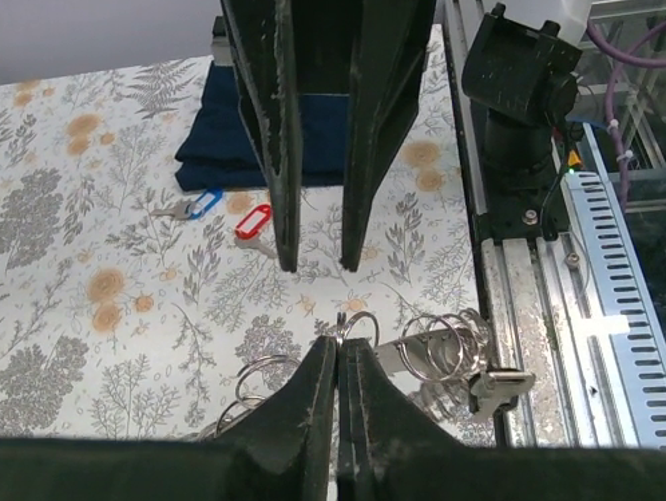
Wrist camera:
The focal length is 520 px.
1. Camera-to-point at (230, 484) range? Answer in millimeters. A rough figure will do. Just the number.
35
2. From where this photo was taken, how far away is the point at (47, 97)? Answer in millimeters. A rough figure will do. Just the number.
759
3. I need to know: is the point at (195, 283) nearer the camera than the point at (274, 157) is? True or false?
False
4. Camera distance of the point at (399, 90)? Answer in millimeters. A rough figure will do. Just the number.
150
